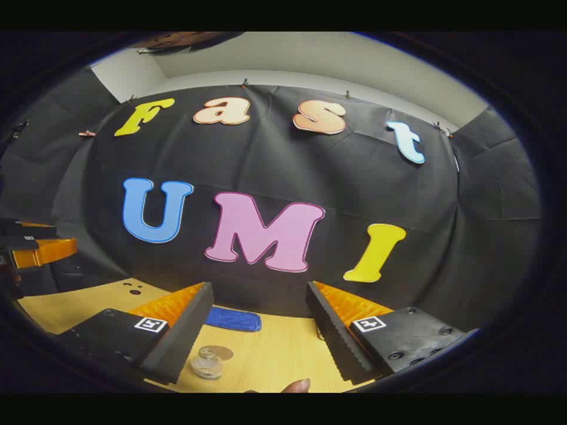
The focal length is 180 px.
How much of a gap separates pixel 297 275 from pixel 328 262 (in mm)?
121

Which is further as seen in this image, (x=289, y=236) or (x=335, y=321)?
(x=289, y=236)

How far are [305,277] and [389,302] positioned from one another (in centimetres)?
53.8

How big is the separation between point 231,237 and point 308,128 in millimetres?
514

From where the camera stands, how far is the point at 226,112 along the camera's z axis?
0.557 meters

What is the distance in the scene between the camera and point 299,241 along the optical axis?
0.584 meters

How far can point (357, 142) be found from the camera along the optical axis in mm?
573

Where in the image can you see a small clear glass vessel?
[207, 362]

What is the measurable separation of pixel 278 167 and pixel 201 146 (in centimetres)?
29.0

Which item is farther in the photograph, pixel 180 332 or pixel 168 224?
pixel 168 224

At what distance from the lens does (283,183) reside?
1.875 feet

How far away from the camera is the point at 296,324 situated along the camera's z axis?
66.4 cm

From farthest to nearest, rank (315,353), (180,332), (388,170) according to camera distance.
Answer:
1. (388,170)
2. (315,353)
3. (180,332)

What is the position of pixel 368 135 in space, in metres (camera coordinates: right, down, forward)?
(0.351, -0.352, 0.573)

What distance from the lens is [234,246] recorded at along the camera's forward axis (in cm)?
57.1

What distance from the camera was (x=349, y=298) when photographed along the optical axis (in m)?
0.107

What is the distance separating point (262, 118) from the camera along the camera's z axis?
566 millimetres

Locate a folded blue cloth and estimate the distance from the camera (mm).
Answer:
(234, 319), 566 mm

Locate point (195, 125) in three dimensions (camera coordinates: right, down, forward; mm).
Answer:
(-316, -393, 540)
